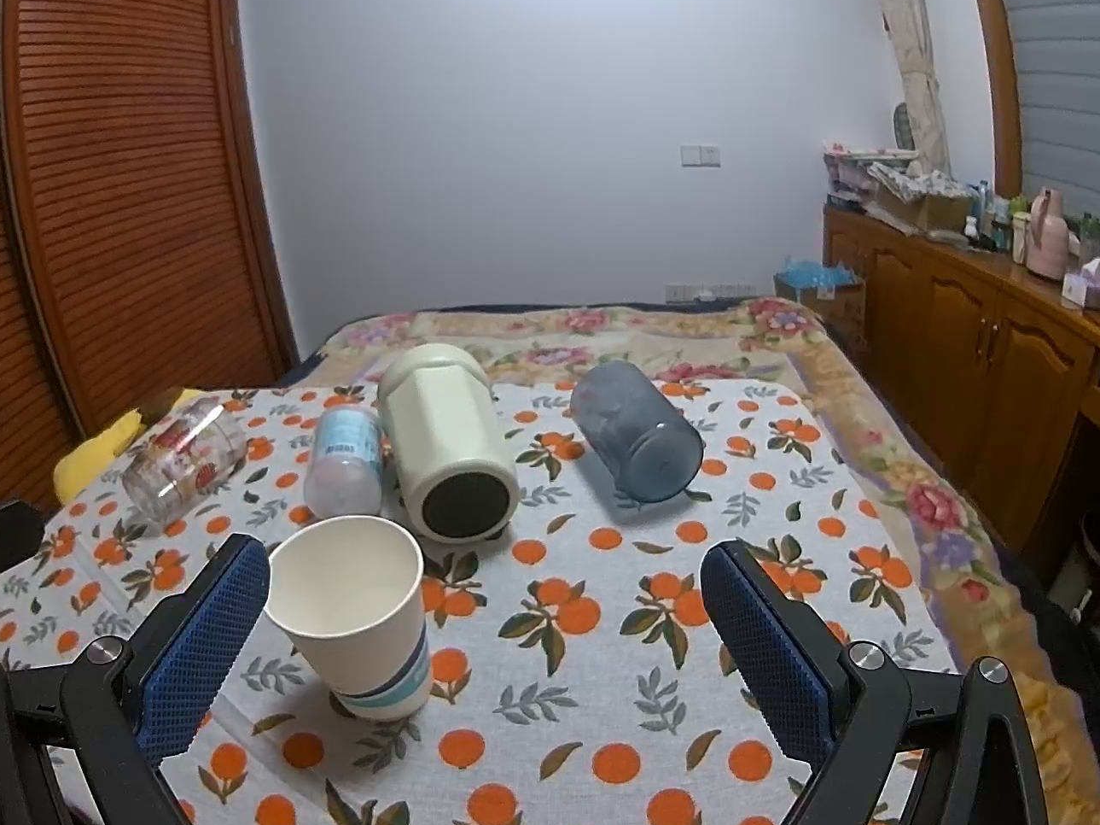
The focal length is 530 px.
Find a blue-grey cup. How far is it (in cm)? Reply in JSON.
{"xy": [637, 430], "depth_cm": 33.0}
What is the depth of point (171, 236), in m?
1.018
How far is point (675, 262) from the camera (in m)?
2.157
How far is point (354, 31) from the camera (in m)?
1.865
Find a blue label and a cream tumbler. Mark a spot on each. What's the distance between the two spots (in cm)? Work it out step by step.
Blue label: at (346, 460), depth ≈ 33.6 cm
Cream tumbler: at (449, 439), depth ≈ 31.2 cm
Offset across the image ≈ 7.2 cm
Depth offset = 33.6 − 31.2 = 2.4 cm
Straight-line distance = √(offset across the image² + depth offset²) = √(7.2² + 2.4²) = 7.6 cm
